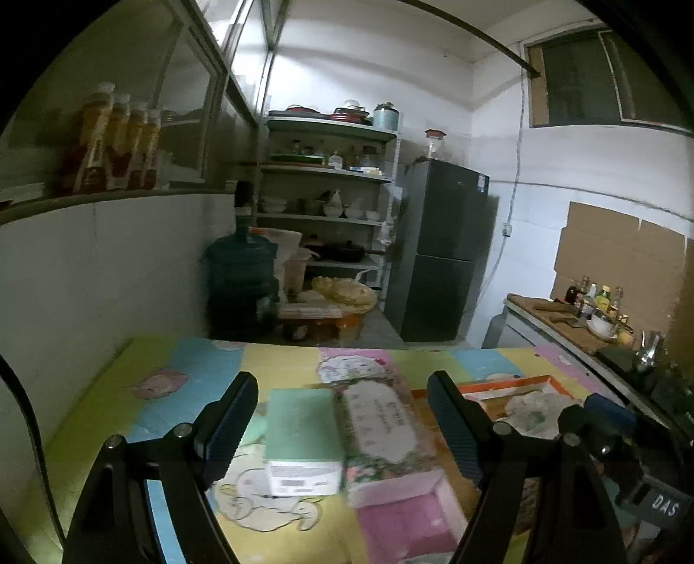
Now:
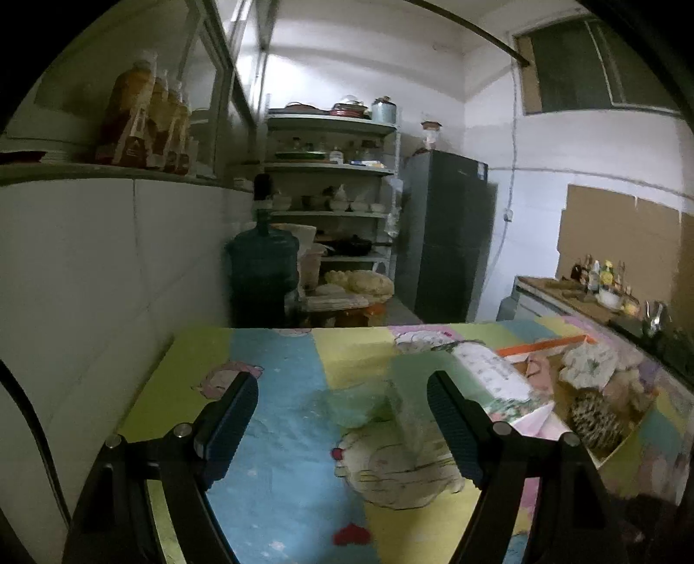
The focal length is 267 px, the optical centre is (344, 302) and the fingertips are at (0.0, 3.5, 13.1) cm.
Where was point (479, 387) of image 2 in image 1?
[348, 436]
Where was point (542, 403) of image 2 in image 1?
[422, 468]
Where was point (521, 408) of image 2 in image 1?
[385, 470]
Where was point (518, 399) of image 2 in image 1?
[388, 458]
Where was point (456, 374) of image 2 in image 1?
[332, 417]
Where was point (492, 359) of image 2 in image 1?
[387, 405]
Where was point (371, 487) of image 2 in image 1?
[228, 500]
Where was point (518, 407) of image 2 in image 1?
[382, 468]
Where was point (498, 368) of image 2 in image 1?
[387, 417]
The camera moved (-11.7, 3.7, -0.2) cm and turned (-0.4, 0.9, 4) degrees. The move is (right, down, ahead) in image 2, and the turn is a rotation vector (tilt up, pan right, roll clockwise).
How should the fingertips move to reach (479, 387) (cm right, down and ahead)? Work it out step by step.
In image 1: (348, 436)
Lens distortion: too large to triangulate
Depth by eye ≈ 21.4 cm
Right of the camera ≈ 12.4 cm
Down from the camera ≈ 7.8 cm
Offset = (right, down, depth) − fingertips = (12.4, 7.8, 21.4) − (0.0, 3.5, 13.1) = (12.4, 4.3, 8.3) cm
Would the fingertips close on that exact spot? no
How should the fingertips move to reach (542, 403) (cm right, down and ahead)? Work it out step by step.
In image 1: (422, 468)
Lens distortion: too large to triangulate
Depth by eye ≈ 18.7 cm
Right of the camera ≈ 18.7 cm
Down from the camera ≈ 9.5 cm
Offset = (right, down, depth) − fingertips = (18.7, 9.5, 18.7) − (0.0, 3.5, 13.1) = (18.7, 6.0, 5.6) cm
Would the fingertips close on that exact spot? no
